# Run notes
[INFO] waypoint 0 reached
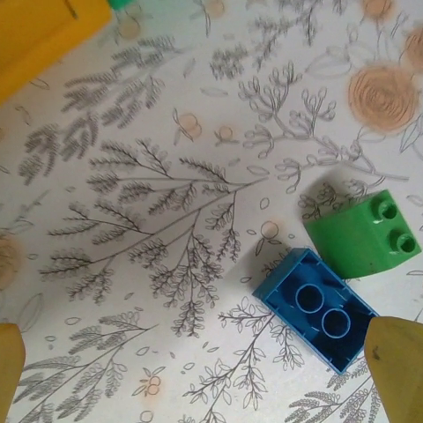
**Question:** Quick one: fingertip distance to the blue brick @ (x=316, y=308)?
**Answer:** 8.0 cm.

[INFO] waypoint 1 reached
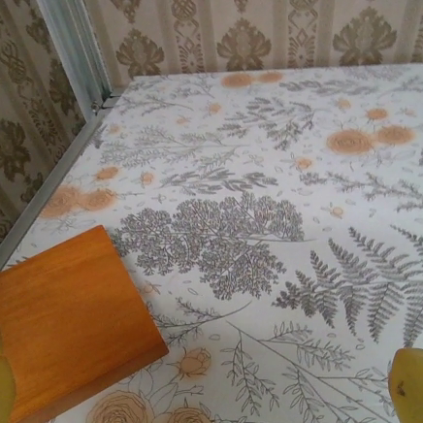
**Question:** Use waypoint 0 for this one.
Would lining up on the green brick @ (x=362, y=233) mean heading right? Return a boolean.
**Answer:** True

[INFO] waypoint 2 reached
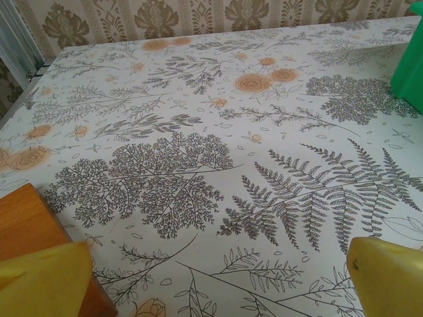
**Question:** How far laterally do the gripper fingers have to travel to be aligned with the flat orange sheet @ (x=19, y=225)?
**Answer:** Left 13.1 cm.

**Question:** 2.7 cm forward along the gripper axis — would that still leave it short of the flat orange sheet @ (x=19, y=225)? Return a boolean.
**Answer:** True

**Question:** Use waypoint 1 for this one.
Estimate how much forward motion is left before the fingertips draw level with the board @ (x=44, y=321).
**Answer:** 13.1 cm.

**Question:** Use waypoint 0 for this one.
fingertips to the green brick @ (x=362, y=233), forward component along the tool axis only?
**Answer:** 6.3 cm.

